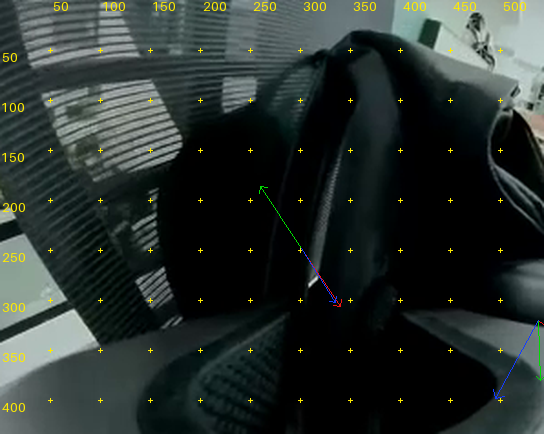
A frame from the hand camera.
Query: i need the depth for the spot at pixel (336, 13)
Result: Approx. 0.252 meters
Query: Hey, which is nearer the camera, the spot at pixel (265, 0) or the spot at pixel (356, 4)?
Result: The spot at pixel (265, 0)
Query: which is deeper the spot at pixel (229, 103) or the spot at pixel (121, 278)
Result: The spot at pixel (229, 103)
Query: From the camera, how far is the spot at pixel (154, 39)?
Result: Approx. 0.138 meters
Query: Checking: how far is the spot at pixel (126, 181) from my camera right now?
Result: Approx. 0.153 meters
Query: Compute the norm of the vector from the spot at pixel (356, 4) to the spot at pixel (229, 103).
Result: Approx. 0.238 meters
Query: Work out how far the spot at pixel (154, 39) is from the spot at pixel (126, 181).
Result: Approx. 0.082 meters
